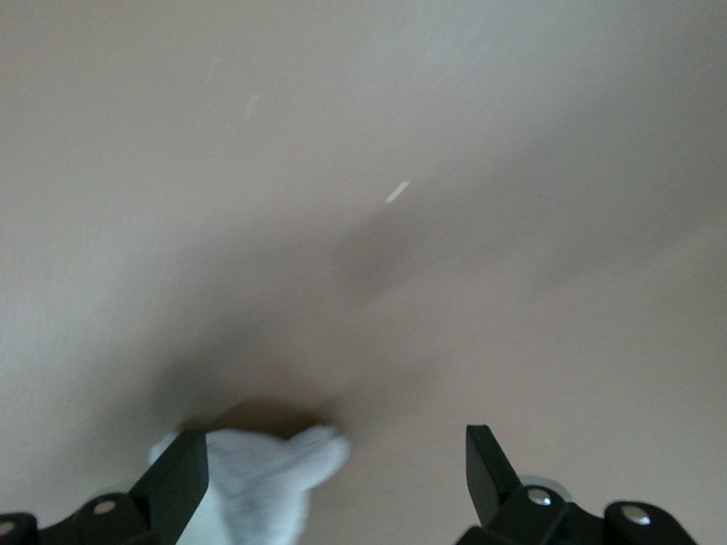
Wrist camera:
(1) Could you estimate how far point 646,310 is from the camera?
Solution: The camera is 0.253 metres from point 646,310.
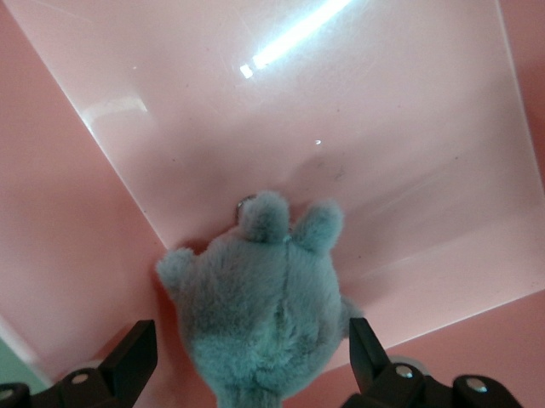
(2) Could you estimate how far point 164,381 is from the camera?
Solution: The camera is 0.166 metres from point 164,381.
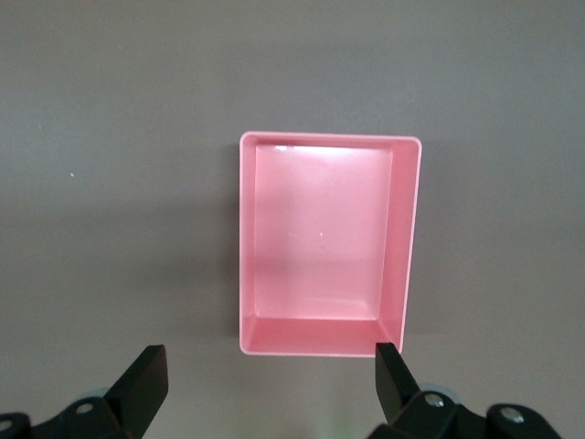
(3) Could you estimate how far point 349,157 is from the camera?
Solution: The camera is 0.565 metres from point 349,157.
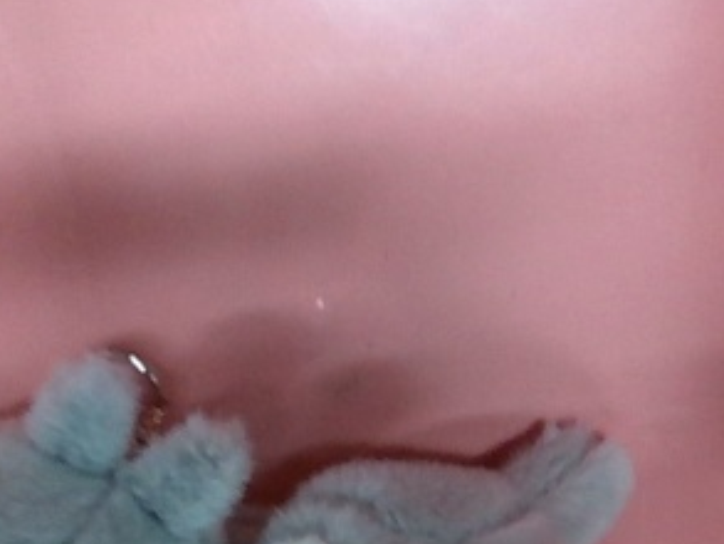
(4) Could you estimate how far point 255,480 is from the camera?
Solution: The camera is 0.251 metres from point 255,480.
